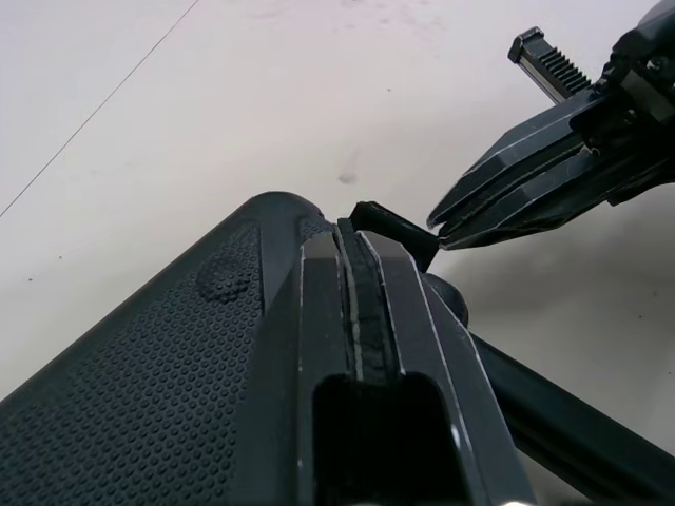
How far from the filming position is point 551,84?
0.484 ft

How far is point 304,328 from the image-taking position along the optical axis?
0.06 m

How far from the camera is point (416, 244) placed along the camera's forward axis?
0.12 metres

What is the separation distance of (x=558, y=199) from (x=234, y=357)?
0.323ft

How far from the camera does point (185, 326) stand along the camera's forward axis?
103 mm

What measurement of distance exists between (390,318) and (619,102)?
108 mm

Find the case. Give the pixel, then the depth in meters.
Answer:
(211, 349), 0.098 meters

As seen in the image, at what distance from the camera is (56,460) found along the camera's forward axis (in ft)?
0.29

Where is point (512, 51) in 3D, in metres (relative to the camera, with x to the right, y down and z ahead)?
(0.068, -0.079, 0.159)

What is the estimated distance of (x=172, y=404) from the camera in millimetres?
93

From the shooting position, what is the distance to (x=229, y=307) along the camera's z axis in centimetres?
10.4

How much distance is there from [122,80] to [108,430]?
0.22 m

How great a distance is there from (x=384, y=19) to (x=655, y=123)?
22.2 centimetres

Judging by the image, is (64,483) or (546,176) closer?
(64,483)

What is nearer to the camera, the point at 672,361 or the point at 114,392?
the point at 114,392

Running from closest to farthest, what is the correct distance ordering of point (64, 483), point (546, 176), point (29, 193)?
point (64, 483), point (546, 176), point (29, 193)

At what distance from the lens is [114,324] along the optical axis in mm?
105

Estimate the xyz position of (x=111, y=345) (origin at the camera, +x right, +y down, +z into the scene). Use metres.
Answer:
(-0.056, 0.023, 0.102)
